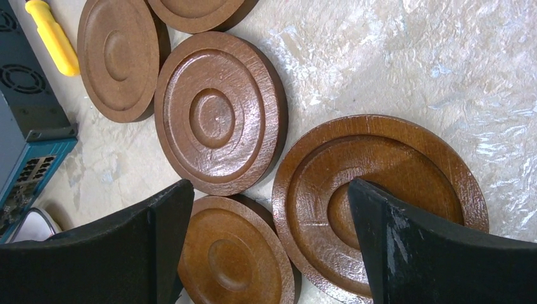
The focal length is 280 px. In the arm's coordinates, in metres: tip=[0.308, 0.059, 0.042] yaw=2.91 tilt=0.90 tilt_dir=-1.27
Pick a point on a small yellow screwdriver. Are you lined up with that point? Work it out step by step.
Small yellow screwdriver: pixel (54, 39)
Spot straight below the gripper: (287, 178)
Offset right in the image ≈ -0.241 m
Offset up in the image ≈ 0.108 m
Image right, in the arm's axes = (cos(yaw), sin(yaw)) = (cos(2.91), sin(2.91)) = (-0.973, 0.230)
Image up, in the arm's axes = (-sin(yaw), cos(yaw)) = (-0.230, -0.973)
Move = offset right × image right + offset up × image up = -0.241 × (-0.973, 0.230) + 0.108 × (-0.230, -0.973) = (0.210, -0.161) m
Goal = tip + move = (0.308, 0.059) + (0.210, -0.161) = (0.518, -0.102) m
Distance to move = √(0.210² + (-0.161)²) = 0.265 m
Lined up (within 0.02 m)? 0.265 ≥ 0.02, so no
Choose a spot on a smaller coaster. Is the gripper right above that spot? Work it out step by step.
Smaller coaster: pixel (233, 269)
Spot straight below the gripper: (287, 178)
Offset right in the image ≈ -0.047 m
Offset up in the image ≈ -0.077 m
Image right, in the arm's axes = (cos(yaw), sin(yaw)) = (cos(2.91), sin(2.91)) = (-0.973, 0.230)
Image up, in the arm's axes = (-sin(yaw), cos(yaw)) = (-0.230, -0.973)
Move = offset right × image right + offset up × image up = -0.047 × (-0.973, 0.230) + (-0.077) × (-0.230, -0.973) = (0.063, 0.064) m
Goal = tip + move = (0.308, 0.059) + (0.063, 0.064) = (0.371, 0.123) m
Distance to move = √(0.063² + 0.064²) = 0.090 m
Lined up (within 0.02 m)? 0.090 ≥ 0.02, so no
